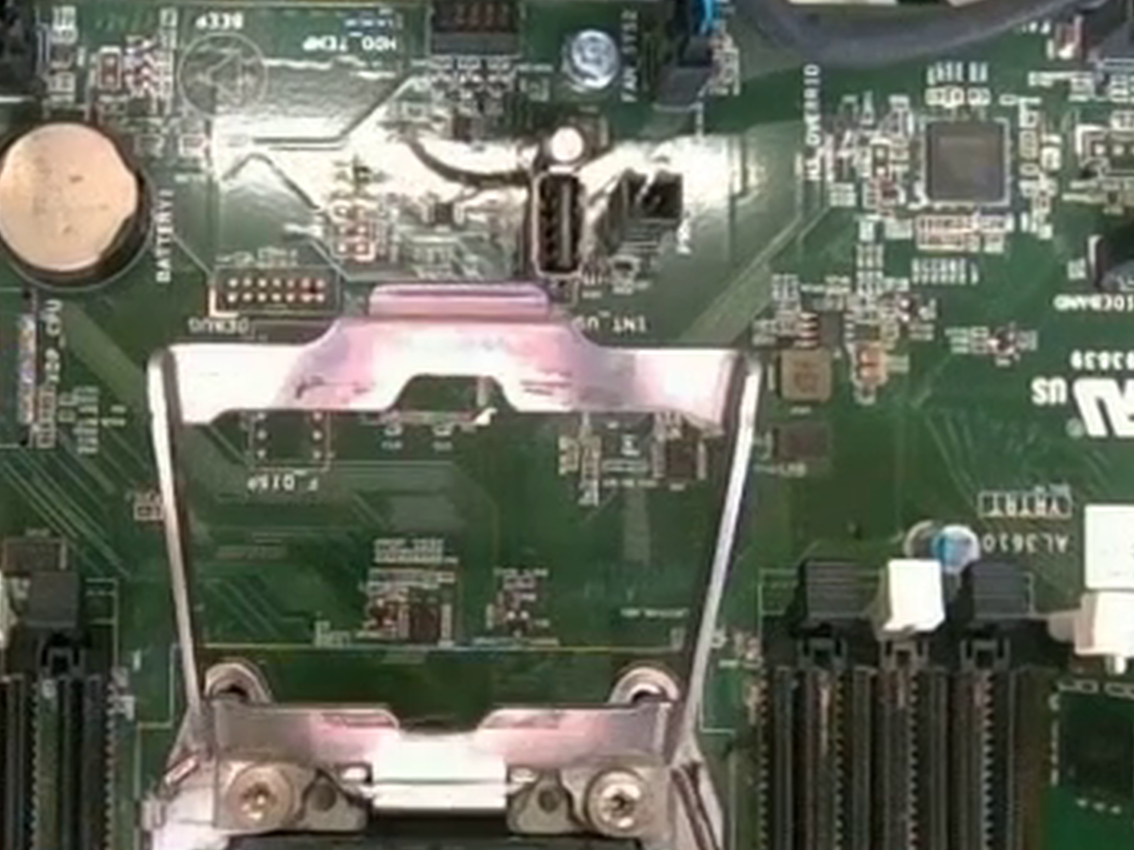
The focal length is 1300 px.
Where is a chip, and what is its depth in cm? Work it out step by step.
Pixel: (962, 148)
Edges: (926, 163), (1008, 163)
Size in the image = 1008 − 926 = 82 px
Physical size ≈ 1.1 cm
Distance = focal length × physical size / size in the image = 1300 × 1.1 / 82 = 17.4 cm
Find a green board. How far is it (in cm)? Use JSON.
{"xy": [903, 237], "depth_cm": 17.7}
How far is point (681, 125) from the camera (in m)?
0.18
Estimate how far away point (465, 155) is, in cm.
17.7
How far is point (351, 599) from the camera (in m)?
0.17
